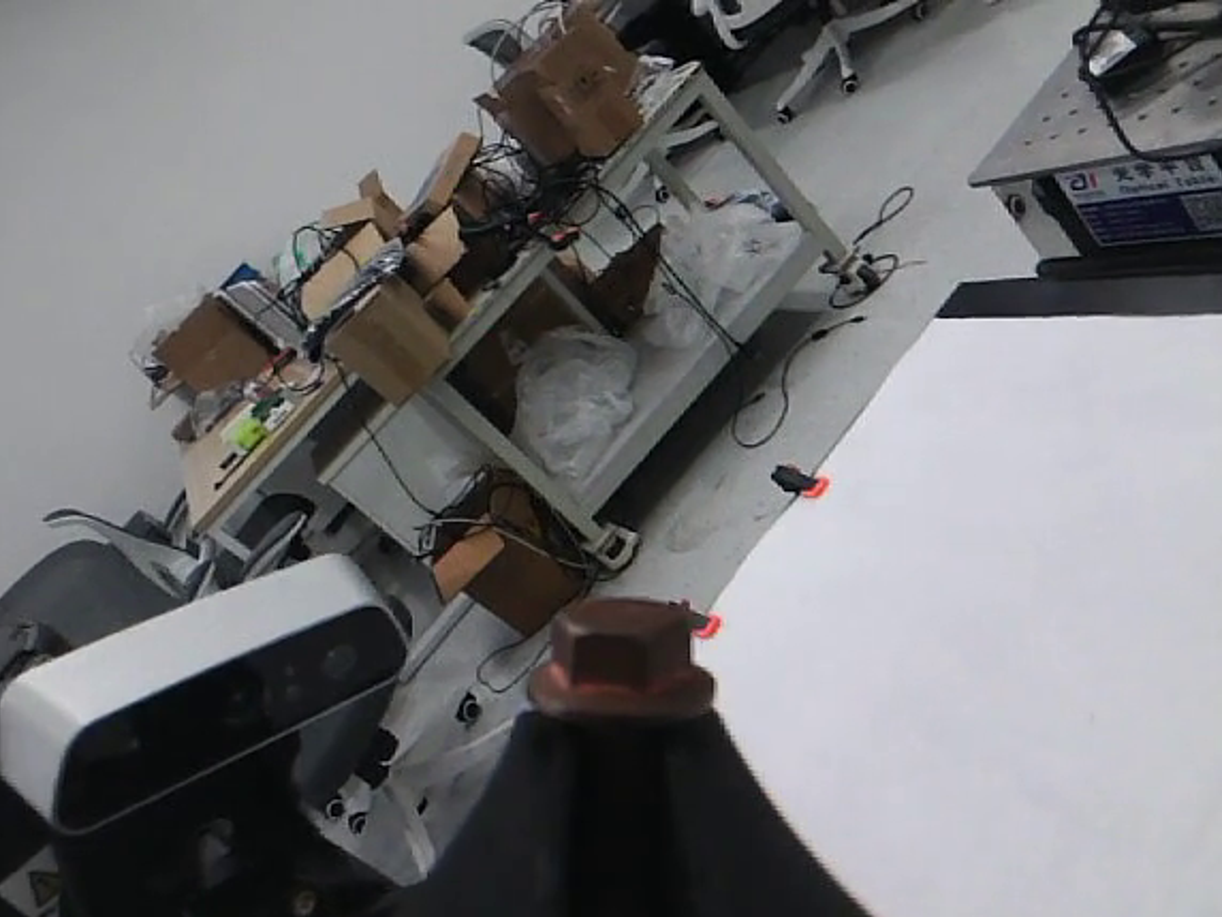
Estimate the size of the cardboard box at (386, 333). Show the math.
Real size: about 22.7 cm
Endpoints: (357, 307), (434, 375)
Size in the image = sqrt((434 - 357)^2 + (375 - 307)^2) = 103 px
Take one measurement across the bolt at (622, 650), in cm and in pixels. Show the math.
Real size: about 1.2 cm
Endpoints: (621, 716), (624, 599)
Size in the image = sqrt((624 - 621)^2 + (716 - 599)^2) = 117 px
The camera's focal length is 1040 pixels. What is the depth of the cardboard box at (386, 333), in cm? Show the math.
Distance = focal length * real size / size in the image = 1040 * 22.7 / 103 = 229.2 cm
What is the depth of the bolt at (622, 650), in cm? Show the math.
Distance = focal length * real size / size in the image = 1040 * 1.2 / 117 = 10.7 cm
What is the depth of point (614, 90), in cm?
264.7
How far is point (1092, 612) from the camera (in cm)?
51.6
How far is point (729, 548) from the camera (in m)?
2.360
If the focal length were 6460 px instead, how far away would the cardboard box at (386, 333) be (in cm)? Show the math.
Distance = focal length * real size / size in the image = 6460 * 22.7 / 103 = 1423.7 cm
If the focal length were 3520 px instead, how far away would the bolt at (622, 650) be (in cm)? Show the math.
Distance = focal length * real size / size in the image = 3520 * 1.2 / 117 = 36.1 cm
